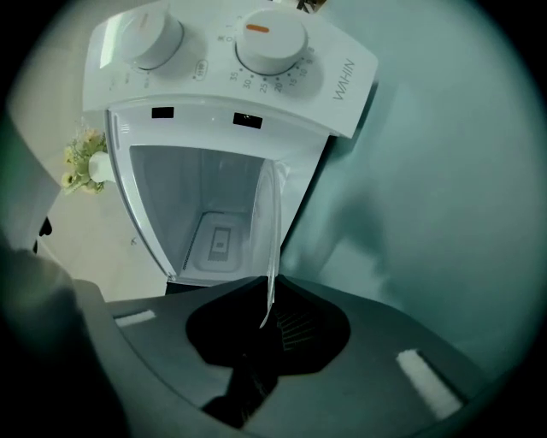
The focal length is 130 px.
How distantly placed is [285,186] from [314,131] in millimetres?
65

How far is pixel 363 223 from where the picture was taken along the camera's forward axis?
0.302 feet

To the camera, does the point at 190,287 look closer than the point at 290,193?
No

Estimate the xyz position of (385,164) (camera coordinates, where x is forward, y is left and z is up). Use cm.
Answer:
(7.3, -8.1, 3.7)

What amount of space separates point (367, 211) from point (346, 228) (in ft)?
0.08

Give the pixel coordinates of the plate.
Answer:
[270,225]

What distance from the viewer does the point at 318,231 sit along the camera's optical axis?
0.15 metres

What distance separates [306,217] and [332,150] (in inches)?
3.58

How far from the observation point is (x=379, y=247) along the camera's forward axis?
7.7 centimetres

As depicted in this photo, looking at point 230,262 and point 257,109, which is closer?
point 257,109

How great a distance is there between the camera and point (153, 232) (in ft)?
0.50

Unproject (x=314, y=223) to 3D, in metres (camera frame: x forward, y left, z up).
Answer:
(0.157, -0.050, -0.010)

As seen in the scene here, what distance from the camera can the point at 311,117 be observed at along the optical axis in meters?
0.08

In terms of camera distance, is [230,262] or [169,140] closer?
[169,140]

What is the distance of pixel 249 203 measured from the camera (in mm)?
464

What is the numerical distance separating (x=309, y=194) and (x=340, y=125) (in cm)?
9.7

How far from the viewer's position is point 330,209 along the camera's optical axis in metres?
0.13

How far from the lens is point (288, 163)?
0.420ft
